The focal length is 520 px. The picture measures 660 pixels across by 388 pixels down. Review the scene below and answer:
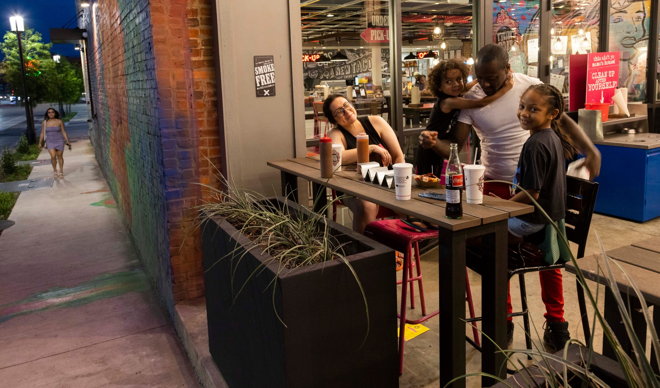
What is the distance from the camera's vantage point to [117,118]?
6.66m

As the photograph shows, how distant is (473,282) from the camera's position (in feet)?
13.8

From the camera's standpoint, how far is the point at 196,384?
329cm

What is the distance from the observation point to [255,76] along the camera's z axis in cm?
367

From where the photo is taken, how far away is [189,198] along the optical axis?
12.4ft

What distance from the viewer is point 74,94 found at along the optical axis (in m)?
46.8

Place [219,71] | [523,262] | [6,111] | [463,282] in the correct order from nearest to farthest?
[463,282] → [523,262] → [219,71] → [6,111]

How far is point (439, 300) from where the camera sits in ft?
7.51

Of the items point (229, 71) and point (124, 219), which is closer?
point (229, 71)

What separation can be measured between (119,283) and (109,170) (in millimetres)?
4878

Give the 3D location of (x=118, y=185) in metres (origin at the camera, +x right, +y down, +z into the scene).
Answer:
(-3.19, -0.13, 7.85)

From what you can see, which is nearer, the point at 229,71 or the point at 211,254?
the point at 211,254

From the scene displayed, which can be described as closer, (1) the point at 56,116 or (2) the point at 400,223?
(2) the point at 400,223

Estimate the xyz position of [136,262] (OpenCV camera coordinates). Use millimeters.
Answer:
(-2114, 748, 5688)

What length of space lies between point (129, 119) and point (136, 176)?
58 centimetres

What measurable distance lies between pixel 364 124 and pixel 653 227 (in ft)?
11.2

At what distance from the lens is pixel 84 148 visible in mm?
18422

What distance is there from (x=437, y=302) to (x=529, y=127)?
1.58 m

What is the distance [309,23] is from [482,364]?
365 cm

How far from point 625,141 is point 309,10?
11.7 feet

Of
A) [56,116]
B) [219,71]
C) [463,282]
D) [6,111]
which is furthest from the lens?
[6,111]

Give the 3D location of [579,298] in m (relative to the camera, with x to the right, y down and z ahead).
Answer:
(1.29, 0.54, 2.71)

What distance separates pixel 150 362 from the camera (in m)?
3.57
